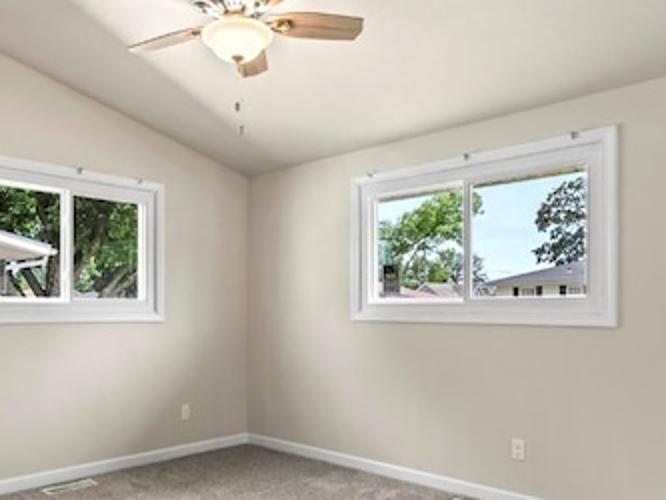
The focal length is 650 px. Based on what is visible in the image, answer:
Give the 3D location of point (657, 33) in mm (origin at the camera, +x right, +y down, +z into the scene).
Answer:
(1405, -945, 3157)

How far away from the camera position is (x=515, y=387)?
393 centimetres

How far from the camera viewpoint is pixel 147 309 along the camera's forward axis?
186 inches

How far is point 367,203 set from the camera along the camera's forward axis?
4.78 meters

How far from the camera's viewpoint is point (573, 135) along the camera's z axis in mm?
3802

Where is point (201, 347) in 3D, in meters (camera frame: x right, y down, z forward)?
(-1.06, 0.78, 5.06)

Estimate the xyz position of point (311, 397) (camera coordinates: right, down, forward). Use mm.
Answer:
(-182, 1135, 4951)

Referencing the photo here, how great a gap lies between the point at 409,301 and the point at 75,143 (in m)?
2.52

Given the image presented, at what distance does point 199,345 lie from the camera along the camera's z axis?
16.6ft

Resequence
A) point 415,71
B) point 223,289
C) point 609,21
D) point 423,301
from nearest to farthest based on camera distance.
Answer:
point 609,21 < point 415,71 < point 423,301 < point 223,289

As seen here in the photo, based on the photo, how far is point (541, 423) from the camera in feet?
12.5

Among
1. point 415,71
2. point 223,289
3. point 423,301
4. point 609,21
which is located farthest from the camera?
point 223,289

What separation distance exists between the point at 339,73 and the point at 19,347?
258 centimetres

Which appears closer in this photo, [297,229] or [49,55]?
[49,55]

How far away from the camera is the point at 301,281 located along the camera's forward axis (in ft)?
16.7

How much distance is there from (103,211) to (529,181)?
9.35 feet

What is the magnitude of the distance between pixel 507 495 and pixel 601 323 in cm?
115

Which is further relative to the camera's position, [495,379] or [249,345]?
[249,345]

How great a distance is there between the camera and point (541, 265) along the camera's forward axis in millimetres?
3978

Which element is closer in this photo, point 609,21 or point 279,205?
point 609,21

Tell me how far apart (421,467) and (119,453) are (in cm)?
210

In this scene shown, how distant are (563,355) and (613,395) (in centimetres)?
32

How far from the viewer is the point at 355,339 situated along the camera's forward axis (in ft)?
15.4
